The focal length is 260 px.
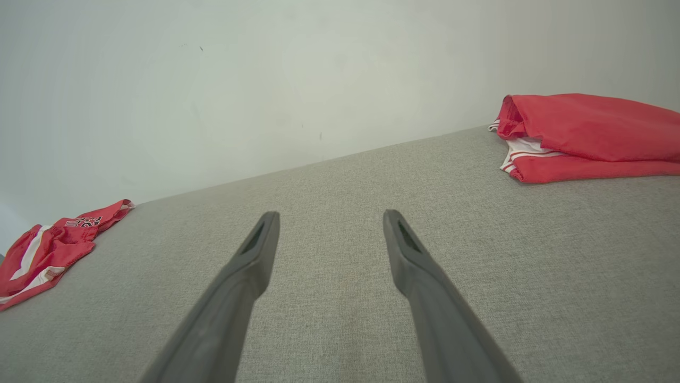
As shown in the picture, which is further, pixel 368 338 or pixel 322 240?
pixel 322 240

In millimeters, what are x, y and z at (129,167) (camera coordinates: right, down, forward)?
(-580, -123, 708)

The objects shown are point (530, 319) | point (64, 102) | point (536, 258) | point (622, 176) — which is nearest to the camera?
point (530, 319)

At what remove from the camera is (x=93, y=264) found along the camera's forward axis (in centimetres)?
38.3

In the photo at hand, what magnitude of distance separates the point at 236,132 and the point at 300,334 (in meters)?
0.56

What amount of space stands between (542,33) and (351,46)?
1.186ft

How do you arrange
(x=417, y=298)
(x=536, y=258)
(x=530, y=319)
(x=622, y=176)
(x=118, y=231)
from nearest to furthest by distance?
(x=417, y=298), (x=530, y=319), (x=536, y=258), (x=622, y=176), (x=118, y=231)

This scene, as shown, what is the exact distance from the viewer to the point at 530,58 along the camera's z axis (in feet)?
1.61

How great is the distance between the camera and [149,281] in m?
0.31

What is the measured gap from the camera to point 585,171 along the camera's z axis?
0.827 feet

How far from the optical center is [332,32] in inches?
19.76

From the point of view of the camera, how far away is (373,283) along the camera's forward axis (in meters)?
0.22

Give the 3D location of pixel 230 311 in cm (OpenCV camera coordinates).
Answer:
(-2.8, 2.6, 6.8)

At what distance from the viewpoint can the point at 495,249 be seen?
0.22 metres

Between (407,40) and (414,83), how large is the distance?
80mm

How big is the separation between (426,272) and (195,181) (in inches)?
30.24

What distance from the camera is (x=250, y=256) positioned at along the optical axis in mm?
85

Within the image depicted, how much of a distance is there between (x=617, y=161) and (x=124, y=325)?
21.19 inches

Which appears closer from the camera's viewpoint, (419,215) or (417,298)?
(417,298)

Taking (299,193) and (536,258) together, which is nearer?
(536,258)

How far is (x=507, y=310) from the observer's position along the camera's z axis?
17.8 centimetres

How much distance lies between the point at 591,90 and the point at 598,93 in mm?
19

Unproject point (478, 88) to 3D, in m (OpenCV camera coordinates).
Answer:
(0.290, -0.255, 0.531)
